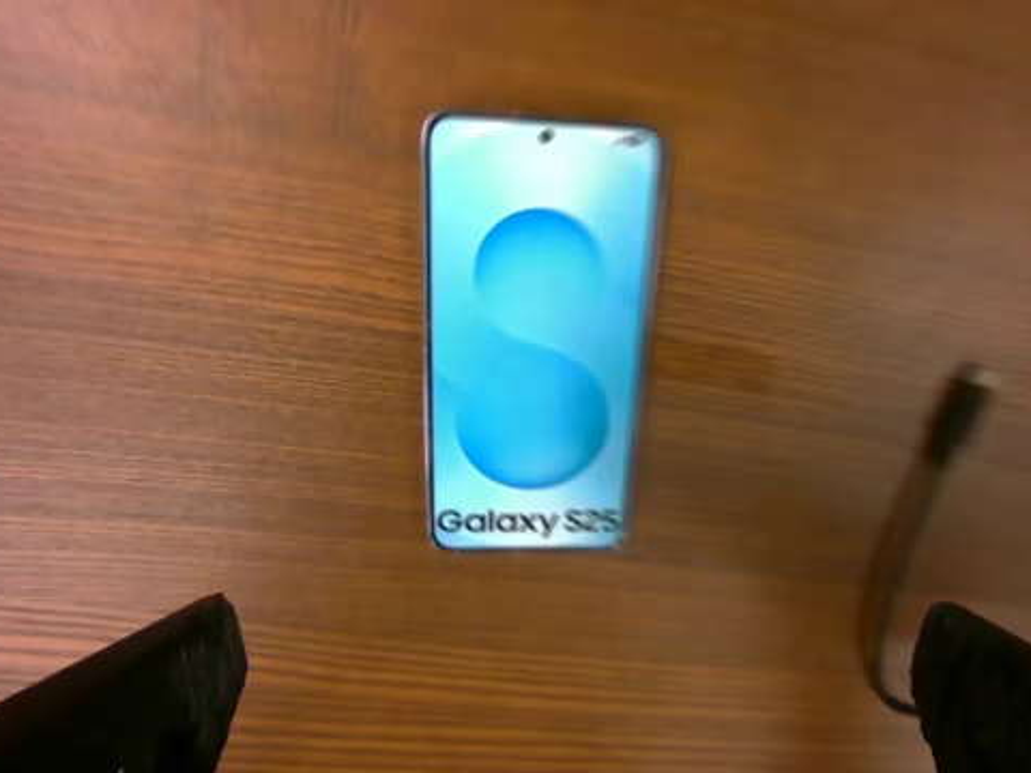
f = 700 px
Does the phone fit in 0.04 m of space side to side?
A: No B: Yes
A
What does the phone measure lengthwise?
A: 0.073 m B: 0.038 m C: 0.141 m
C
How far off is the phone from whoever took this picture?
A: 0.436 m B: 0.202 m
B
